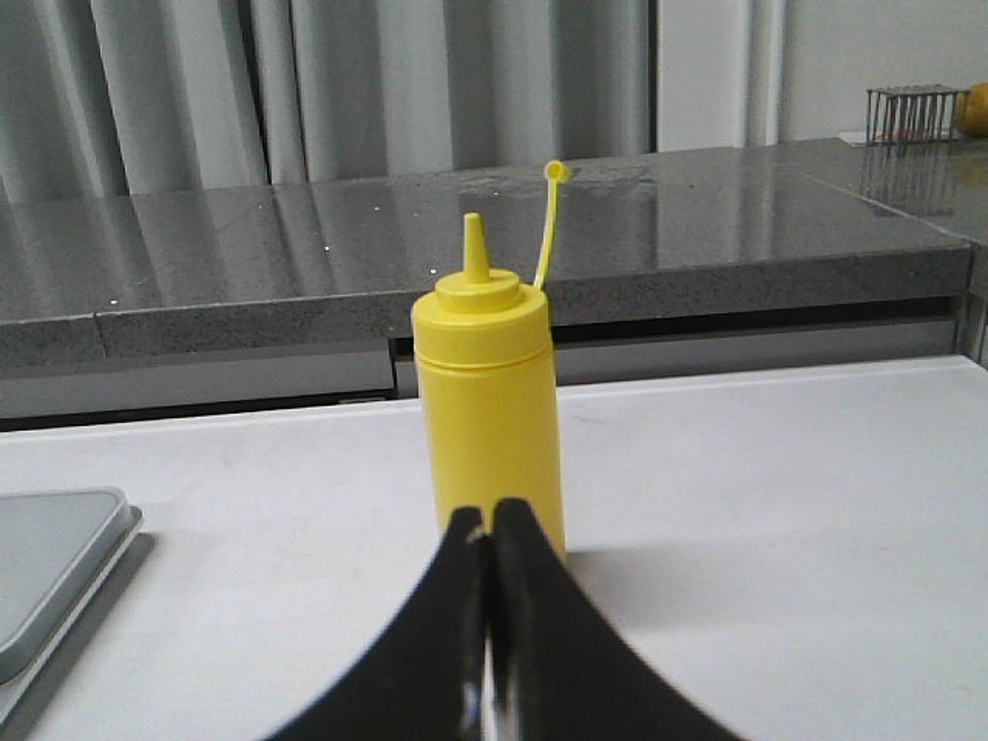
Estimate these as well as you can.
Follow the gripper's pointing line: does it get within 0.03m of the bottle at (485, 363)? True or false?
False.
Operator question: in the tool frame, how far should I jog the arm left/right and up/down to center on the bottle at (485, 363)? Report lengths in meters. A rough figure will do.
0.01m left and 0.04m down.
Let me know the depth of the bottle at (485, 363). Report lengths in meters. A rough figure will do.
Approximately 0.31m.
